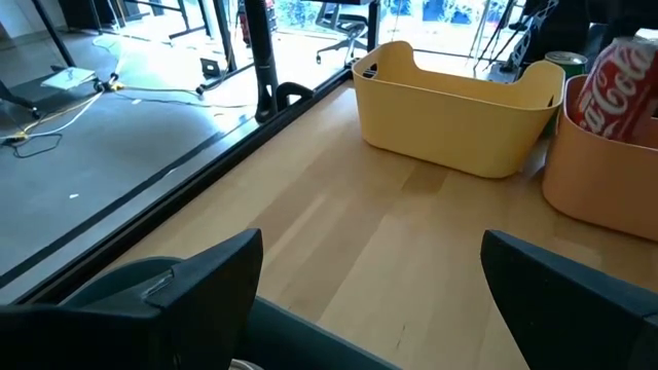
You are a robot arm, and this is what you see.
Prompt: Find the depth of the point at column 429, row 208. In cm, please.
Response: 43.1 cm

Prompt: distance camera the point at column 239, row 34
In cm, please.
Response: 361.9 cm

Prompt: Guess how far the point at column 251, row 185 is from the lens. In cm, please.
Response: 47.7 cm

